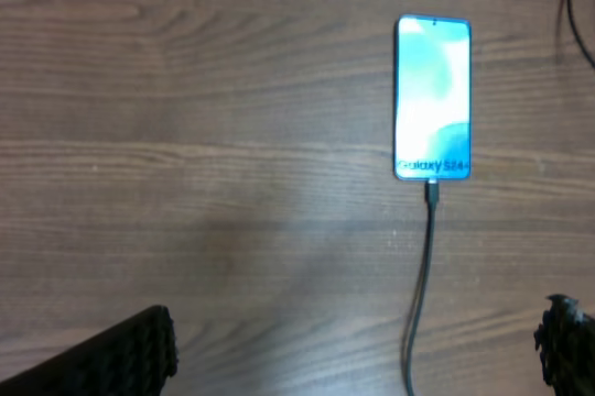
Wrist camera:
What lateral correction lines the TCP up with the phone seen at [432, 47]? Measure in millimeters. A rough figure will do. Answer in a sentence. It comes to 83 millimetres right.
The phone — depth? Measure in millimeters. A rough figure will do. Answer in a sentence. The depth is 346 millimetres.
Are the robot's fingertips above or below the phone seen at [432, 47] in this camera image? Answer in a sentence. In the camera image, the robot's fingertips are below the phone seen at [432, 47].
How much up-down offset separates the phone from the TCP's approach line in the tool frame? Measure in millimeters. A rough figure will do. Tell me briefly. Around 51 millimetres up, I think.
